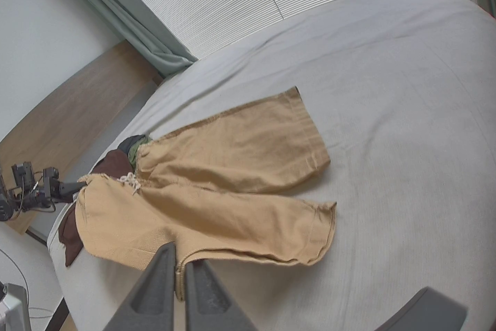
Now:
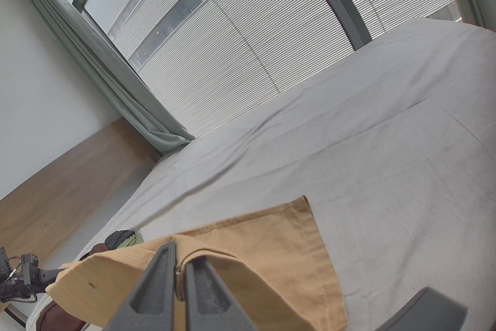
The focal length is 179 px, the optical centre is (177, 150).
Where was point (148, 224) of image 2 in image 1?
[158, 128]
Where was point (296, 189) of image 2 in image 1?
[290, 84]
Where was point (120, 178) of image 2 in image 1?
[125, 98]
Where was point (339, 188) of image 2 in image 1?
[325, 83]
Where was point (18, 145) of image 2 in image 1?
[24, 74]
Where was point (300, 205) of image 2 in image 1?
[292, 93]
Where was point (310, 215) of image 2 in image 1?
[299, 100]
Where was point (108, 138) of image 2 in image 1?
[112, 61]
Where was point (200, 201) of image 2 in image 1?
[205, 103]
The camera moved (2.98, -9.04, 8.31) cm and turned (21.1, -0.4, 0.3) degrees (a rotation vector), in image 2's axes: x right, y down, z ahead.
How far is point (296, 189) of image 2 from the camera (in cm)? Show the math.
In image 1: (290, 84)
Lens distortion: too large to triangulate
Estimated depth ≈ 31.2 cm
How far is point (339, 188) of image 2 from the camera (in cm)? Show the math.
In image 1: (325, 83)
Lens distortion: too large to triangulate
Estimated depth ≈ 23.7 cm
